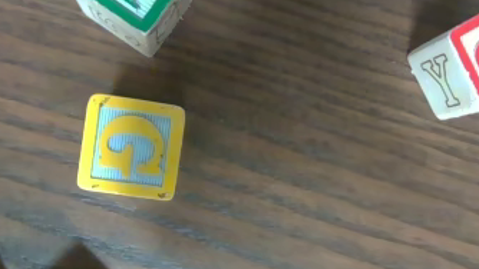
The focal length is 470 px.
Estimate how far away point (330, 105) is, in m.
0.182
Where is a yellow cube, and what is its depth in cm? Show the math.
Location: (134, 126)
Edges: (83, 140), (180, 154)
Apparent size = sqrt((180 - 83)^2 + (154 - 140)^2) = 98 px
True size ≈ 3.0 cm
Depth = focal length * true size / apparent size = 470 * 3.0 / 98 = 14.4 cm
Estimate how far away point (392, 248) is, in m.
0.187
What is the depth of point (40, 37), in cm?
16.9
